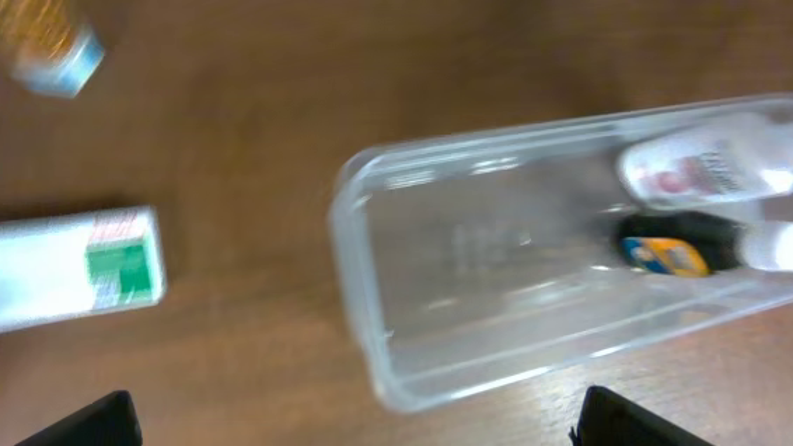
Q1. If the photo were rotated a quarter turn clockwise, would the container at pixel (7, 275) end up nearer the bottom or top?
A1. top

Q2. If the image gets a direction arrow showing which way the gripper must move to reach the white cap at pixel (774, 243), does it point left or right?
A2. right

